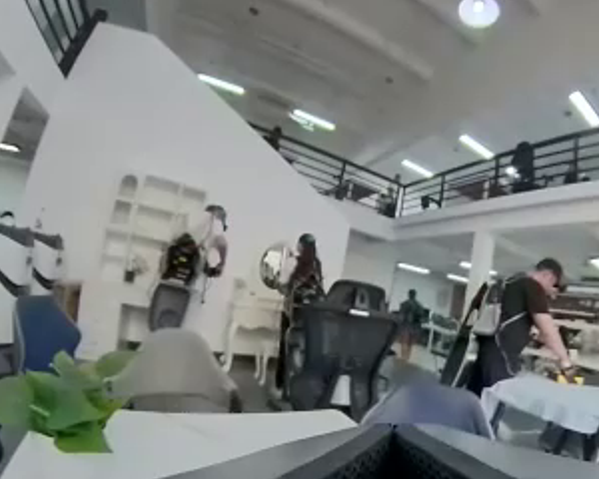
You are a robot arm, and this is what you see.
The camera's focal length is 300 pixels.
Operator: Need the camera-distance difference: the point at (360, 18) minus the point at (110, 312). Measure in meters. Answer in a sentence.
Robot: The point at (360, 18) sits 1.62 meters further back.
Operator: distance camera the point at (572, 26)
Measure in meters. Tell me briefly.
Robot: About 2.84 meters from the camera.
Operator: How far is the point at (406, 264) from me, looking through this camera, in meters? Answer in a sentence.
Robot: The point at (406, 264) sits about 5.61 meters away.
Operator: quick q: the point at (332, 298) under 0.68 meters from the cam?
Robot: no
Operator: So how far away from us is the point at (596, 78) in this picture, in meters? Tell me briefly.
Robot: Maybe 2.86 meters.
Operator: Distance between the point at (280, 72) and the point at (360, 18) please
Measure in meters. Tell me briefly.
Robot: About 1.92 meters, straight-line.
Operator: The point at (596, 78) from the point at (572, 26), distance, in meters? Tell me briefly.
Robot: About 0.87 meters, straight-line.
